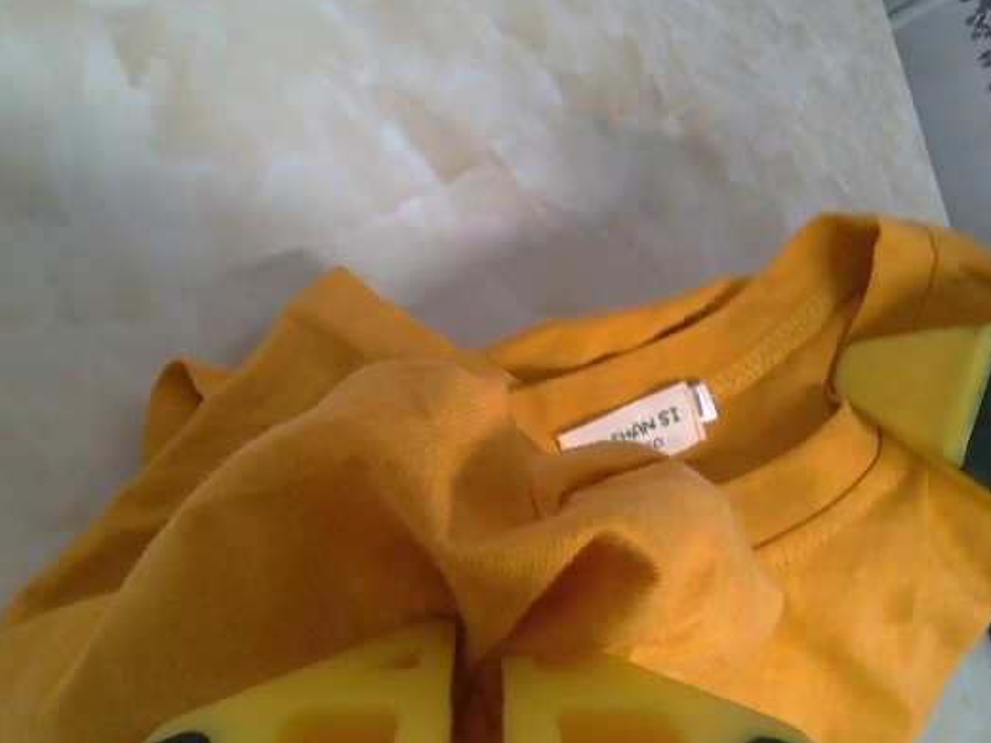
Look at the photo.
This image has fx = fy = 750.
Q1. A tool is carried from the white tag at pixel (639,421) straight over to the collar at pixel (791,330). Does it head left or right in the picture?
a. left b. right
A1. b

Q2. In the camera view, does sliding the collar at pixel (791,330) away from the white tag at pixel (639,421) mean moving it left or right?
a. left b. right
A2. b

